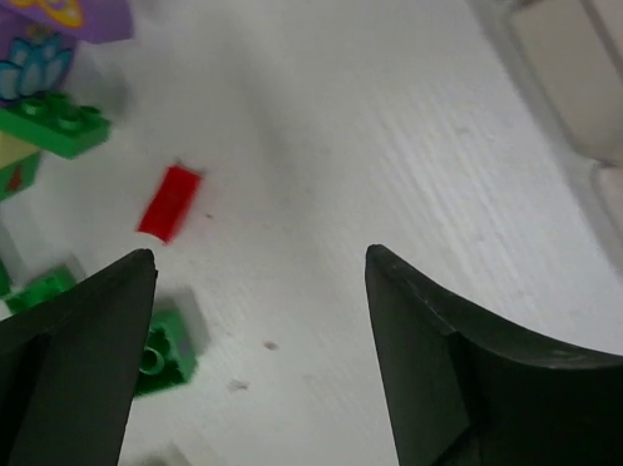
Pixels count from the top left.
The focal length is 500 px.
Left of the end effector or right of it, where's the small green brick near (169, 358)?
Left.
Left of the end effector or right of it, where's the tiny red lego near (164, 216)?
Left.
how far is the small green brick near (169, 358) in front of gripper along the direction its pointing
Approx. 10 millimetres.
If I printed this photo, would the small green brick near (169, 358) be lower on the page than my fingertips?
Yes.
